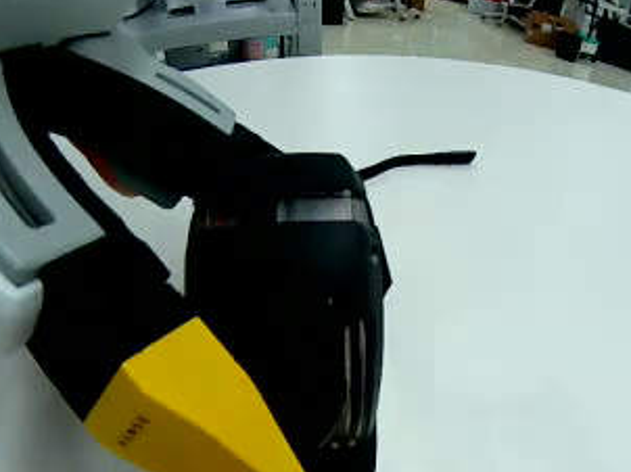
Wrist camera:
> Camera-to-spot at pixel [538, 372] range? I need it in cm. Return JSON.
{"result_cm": 15.5}
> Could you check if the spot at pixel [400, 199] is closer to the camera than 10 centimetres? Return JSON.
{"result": false}
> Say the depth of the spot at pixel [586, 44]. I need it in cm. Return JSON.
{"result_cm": 345.5}
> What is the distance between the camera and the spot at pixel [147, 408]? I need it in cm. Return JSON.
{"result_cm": 6.6}
